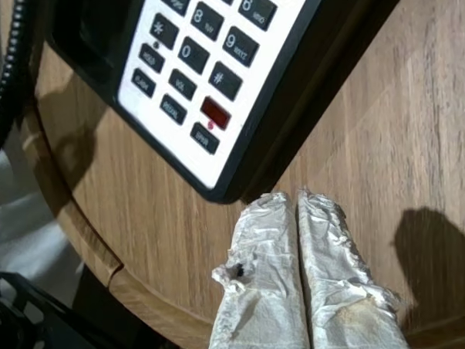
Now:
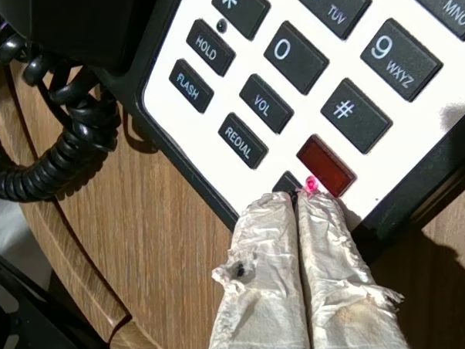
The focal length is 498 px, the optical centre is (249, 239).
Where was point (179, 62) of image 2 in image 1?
[136, 69]
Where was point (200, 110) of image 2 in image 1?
[150, 96]
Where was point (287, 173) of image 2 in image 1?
[197, 123]
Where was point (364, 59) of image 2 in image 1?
[224, 48]
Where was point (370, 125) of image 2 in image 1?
[232, 84]
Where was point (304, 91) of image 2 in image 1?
[199, 73]
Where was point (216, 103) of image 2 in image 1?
[157, 89]
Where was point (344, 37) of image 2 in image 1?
[214, 39]
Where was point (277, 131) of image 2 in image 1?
[190, 99]
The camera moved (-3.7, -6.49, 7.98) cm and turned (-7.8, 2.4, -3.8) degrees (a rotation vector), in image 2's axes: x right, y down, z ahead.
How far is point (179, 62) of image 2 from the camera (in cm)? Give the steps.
Same point in image 1: (136, 69)
Lens distortion: small
Corrected for the turn = (136, 69) rotated by (7.8, -2.4, 3.8) degrees = (121, -22)
Parallax in y = -22 - 62 = -84 px
Pixels from centre = -22 - 239 = -261 px
Depth = (focal length × move down - pixels from centre × move ahead) / parallax = (498 × (-6.49) - (-261) × 7.98) / (-84) = (-3232.02 - (-2082.78)) / (-84) = -1149.24 / (-84) = 13.7 cm
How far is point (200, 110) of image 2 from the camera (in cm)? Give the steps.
Same point in image 1: (150, 96)
Lens distortion: small
Corrected for the turn = (150, 96) rotated by (7.8, -2.4, 3.8) degrees = (135, 10)
Parallax in y = 10 - 110 = -100 px
Pixels from centre = 10 - 239 = -229 px
Depth = (focal length × move down - pixels from centre × move ahead) / parallax = (498 × (-6.49) - (-229) × 7.98) / (-100) = (-3232.02 - (-1827.42)) / (-100) = -1404.6 / (-100) = 14.0 cm
